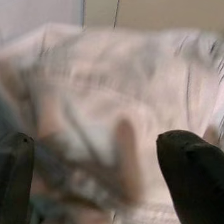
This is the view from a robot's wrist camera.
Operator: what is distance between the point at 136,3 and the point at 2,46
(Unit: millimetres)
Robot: 193 millimetres
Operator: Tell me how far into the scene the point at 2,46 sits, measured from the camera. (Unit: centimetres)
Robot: 28.8 centimetres
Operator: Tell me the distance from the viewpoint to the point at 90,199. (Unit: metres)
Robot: 0.121 metres
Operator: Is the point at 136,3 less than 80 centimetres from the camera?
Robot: Yes
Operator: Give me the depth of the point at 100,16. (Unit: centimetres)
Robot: 41.2 centimetres
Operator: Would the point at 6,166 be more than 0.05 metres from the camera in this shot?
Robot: Yes
